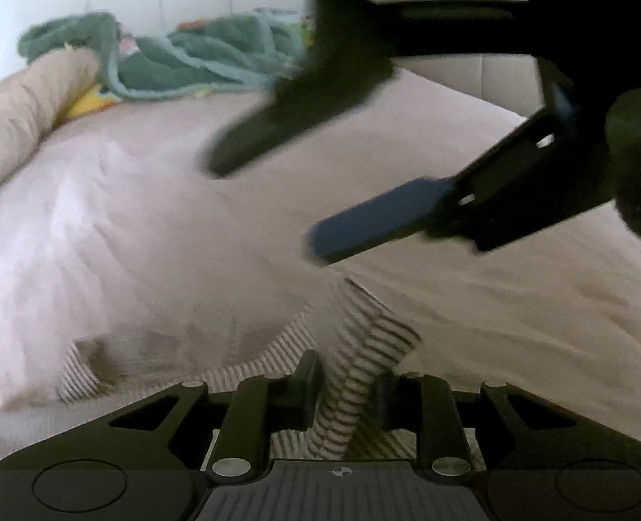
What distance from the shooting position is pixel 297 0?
5.223 feet

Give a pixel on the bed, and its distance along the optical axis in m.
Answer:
[141, 219], 0.336 m

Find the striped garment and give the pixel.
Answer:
(365,339)

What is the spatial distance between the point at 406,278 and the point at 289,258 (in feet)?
0.290

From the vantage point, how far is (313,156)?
0.428 m

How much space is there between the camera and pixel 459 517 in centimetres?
4.3

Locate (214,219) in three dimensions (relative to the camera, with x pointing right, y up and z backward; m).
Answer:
(-0.097, 0.037, -0.328)

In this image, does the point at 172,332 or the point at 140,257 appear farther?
the point at 140,257

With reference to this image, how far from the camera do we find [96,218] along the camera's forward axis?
0.343 meters

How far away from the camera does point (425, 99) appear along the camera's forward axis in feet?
2.160

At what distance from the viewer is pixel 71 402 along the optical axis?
0.171 metres

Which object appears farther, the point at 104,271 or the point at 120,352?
the point at 104,271

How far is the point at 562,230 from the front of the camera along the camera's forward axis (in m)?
0.307

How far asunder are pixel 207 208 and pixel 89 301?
14.4 centimetres

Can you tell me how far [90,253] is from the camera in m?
0.297

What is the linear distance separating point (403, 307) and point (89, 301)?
0.770ft

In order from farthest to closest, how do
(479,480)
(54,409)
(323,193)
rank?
(323,193) > (54,409) > (479,480)

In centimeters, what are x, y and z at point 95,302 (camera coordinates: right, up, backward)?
(-17.3, -3.1, -24.8)

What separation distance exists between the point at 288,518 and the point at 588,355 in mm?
235
